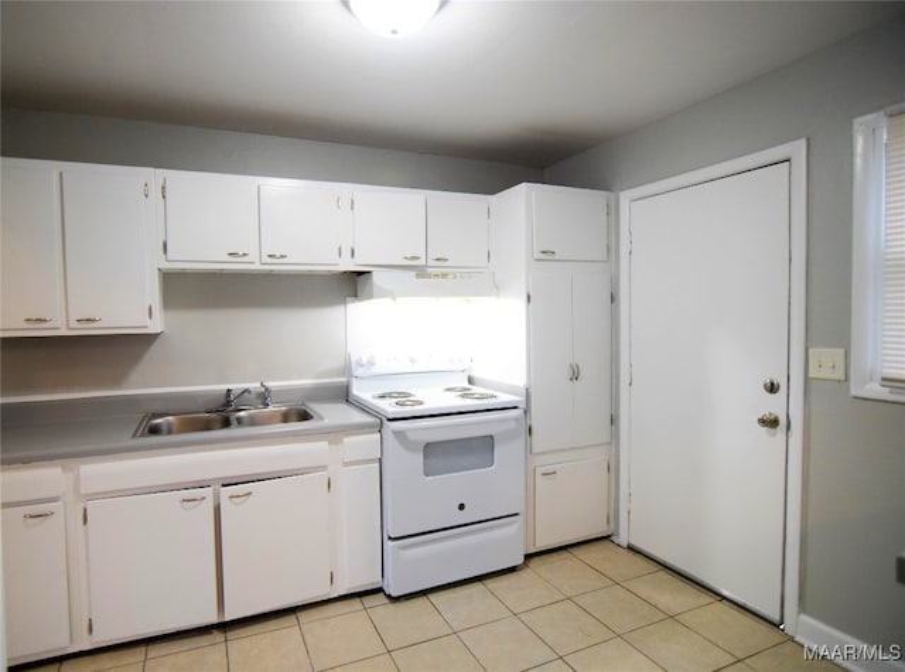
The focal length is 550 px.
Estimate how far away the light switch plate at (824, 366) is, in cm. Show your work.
Edge pixels: (807, 364), (846, 364)
True span ≈ 15.4 cm
Span in pixels = 846 - 807 = 39 px
Distance from the camera = focal length · true span / span in pixels = 550 · 15.4 / 39 = 217.2 cm
